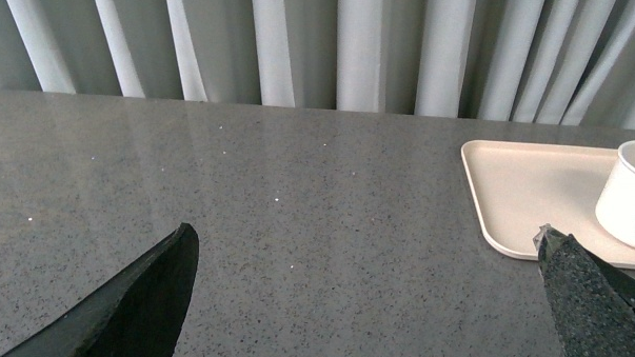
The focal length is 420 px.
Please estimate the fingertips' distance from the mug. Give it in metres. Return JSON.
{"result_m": 0.405}
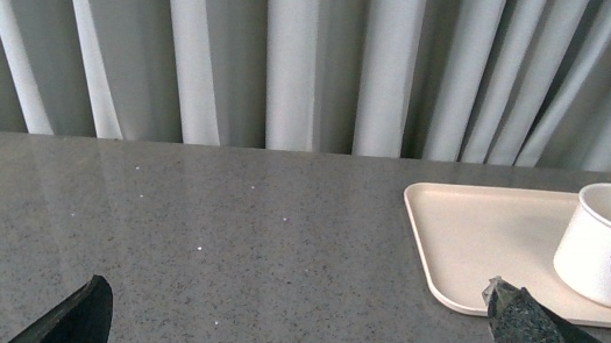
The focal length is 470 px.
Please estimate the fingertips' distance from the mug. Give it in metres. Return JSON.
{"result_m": 0.410}
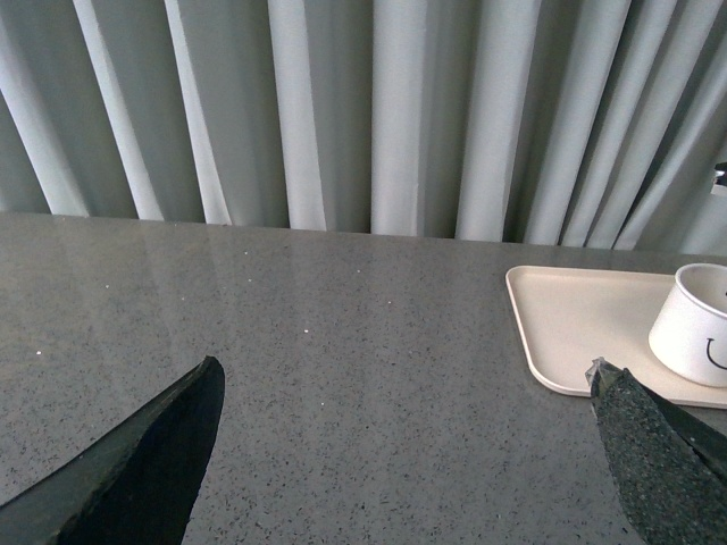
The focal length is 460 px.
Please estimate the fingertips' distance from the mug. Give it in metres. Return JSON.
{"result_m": 0.405}
